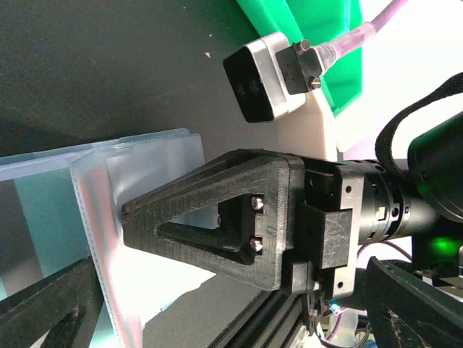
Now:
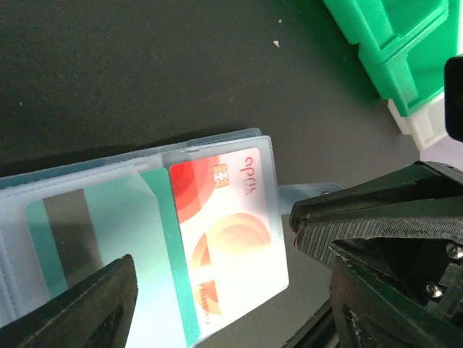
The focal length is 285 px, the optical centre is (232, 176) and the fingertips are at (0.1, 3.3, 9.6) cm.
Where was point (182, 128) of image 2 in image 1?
[120, 126]
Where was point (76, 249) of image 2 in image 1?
[12, 238]
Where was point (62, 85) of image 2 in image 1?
[1, 82]
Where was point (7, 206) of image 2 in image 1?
out of view
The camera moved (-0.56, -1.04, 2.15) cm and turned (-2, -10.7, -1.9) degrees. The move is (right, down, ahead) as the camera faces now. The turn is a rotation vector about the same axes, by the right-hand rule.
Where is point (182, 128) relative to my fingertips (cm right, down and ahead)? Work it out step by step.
Match in image 1: (120, 126)
Lens distortion: small, but there's too little parallax to triangulate reliably
Depth ≈ 14.1 cm
Right of the camera = (x - centre x) * depth / focal length = (182 - 232) * 14.1 / 285 = -2.5 cm
Down from the camera = (y - centre y) * depth / focal length = (128 - 176) * 14.1 / 285 = -2.4 cm
From the fingertips = (right, down, depth) - fingertips = (-2.5, -2.4, 14.1) - (0.1, 3.3, 9.6) = (-2.6, -5.7, 4.5) cm
Would the fingertips close on that exact spot? no
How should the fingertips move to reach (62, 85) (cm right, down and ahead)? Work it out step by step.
Match in image 1: (1, 82)
Lens distortion: small
Corrected for the turn = (1, 82) rotated by (2, 10.7, 1.9) degrees = (79, 77)
Disparity in x = 79 - 62 = 17 px
Pixels from centre = 79 - 232 = -153 px
Depth = (focal length * move right - pixels from centre * move ahead) / disparity = (285 * (-0.56) - (-153) * 2.15) / 17 = (-159.6 - (-328.95)) / 17 = 169.35 / 17 = 10.0 cm
Right of the camera = (x - centre x) * depth / focal length = (62 - 232) * 10.0 / 285 = -6.0 cm
Down from the camera = (y - centre y) * depth / focal length = (85 - 176) * 10.0 / 285 = -3.2 cm
From the fingertips = (right, down, depth) - fingertips = (-6.0, -3.2, 10.0) - (0.1, 3.3, 9.6) = (-6.1, -6.5, 0.4) cm
Would the fingertips close on that exact spot? no
